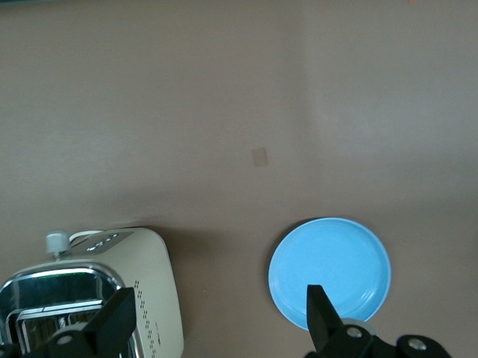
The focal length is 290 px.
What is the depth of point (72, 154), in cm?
48.2
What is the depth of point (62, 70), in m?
0.47
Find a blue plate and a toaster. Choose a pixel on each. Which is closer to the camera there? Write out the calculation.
Blue plate: at (332, 253), depth ≈ 48.3 cm
Toaster: at (55, 294), depth ≈ 31.3 cm
Compare the depths: 31.3 < 48.3
Closer to the camera: toaster
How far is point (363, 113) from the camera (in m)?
0.47
